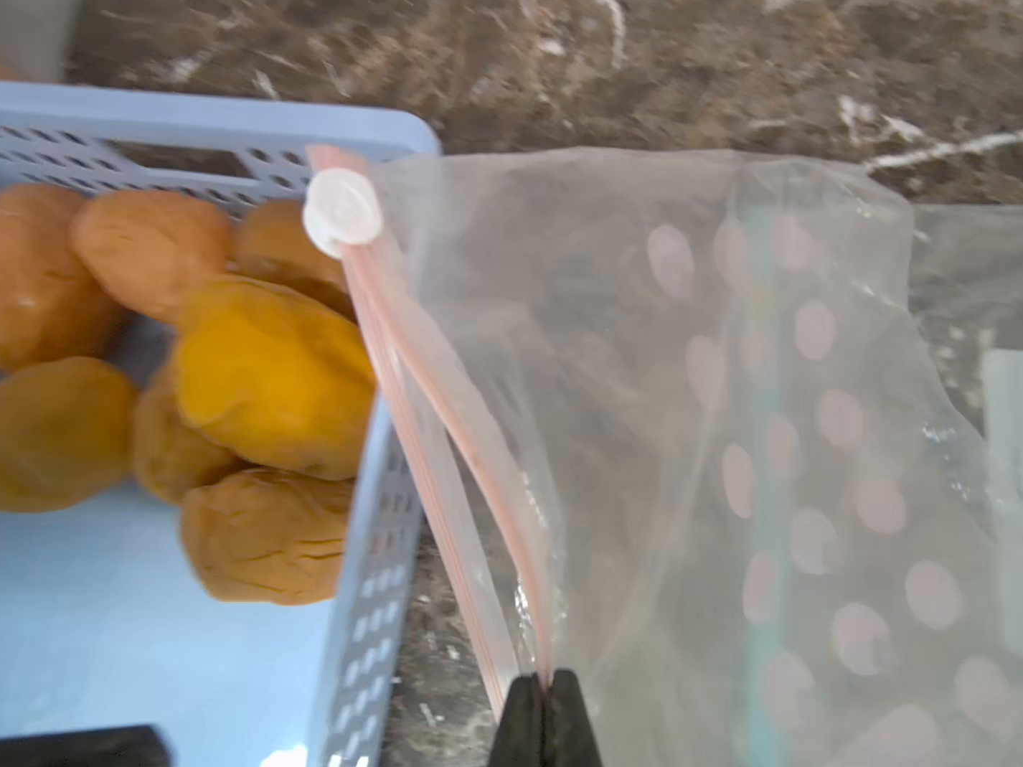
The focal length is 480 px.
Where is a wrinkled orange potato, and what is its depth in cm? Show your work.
Position in the image: (151, 239)
Edge pixels: (105, 288), (196, 198)
Size in pixels = √((196 - 105)² + (288 - 198)²) = 128 px
True size ≈ 5.9 cm
Distance from the camera = focal length · true size / size in pixels = 480 · 5.9 / 128 = 22.1 cm
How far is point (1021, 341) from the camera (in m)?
0.22
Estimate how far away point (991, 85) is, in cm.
24.7
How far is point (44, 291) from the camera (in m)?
0.22
